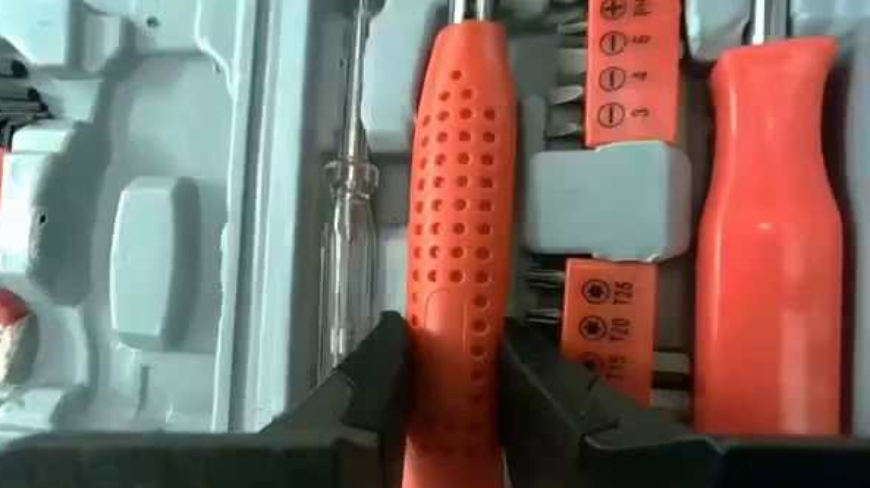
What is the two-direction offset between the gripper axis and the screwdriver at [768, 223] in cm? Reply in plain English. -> Shift 5.0 cm to the right and 3.4 cm up.
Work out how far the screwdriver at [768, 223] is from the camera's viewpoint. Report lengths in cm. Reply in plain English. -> About 7.7 cm from the camera.
